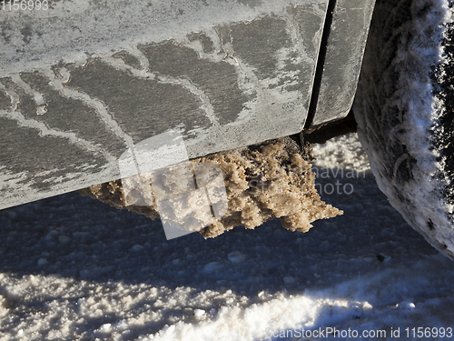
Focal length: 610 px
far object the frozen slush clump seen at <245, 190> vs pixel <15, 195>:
the frozen slush clump seen at <245, 190>
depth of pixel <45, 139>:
30.6 inches
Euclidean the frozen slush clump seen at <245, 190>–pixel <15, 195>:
13.4 inches
